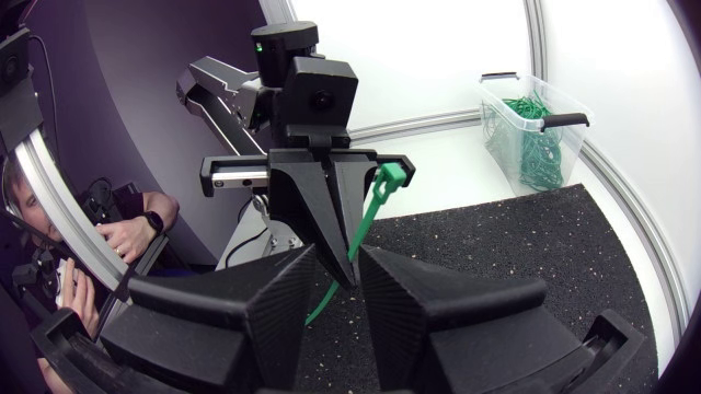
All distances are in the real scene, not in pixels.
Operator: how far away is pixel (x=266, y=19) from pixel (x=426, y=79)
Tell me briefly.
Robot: Straight-line distance, pixel (x=426, y=79) to pixel (x=266, y=19): 49.0 cm.
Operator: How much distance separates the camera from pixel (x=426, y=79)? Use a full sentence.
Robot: Pixel (x=426, y=79) appears at a camera distance of 65.2 cm.
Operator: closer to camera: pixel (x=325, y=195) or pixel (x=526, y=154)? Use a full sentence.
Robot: Between pixel (x=325, y=195) and pixel (x=526, y=154), the one that comes first in depth is pixel (x=325, y=195).
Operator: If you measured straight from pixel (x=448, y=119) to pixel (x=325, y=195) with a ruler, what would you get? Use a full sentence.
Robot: The vector from pixel (x=448, y=119) to pixel (x=325, y=195) has a length of 66.0 cm.
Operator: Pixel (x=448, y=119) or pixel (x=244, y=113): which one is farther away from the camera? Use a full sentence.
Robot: Of the two, pixel (x=448, y=119) and pixel (x=244, y=113), the farther is pixel (x=448, y=119).
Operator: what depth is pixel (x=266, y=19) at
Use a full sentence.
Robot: In camera coordinates, pixel (x=266, y=19) has a depth of 56.1 cm.
